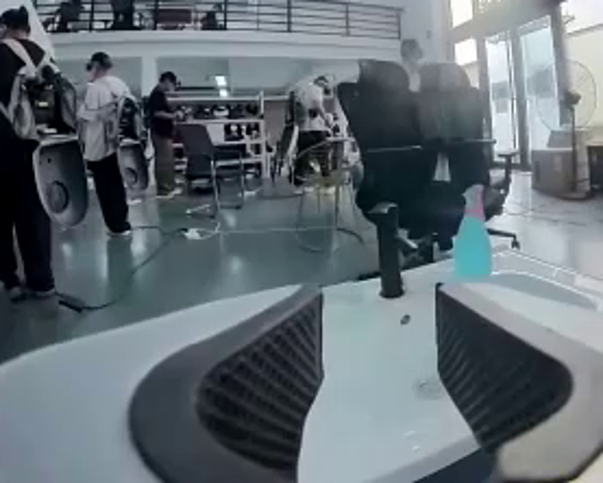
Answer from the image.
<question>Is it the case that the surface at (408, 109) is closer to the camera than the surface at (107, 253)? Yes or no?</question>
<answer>Yes.</answer>
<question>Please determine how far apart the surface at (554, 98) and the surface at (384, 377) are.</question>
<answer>472 centimetres.</answer>
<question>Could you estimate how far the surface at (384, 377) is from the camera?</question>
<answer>45 centimetres.</answer>
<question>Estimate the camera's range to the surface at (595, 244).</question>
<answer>169 centimetres.</answer>
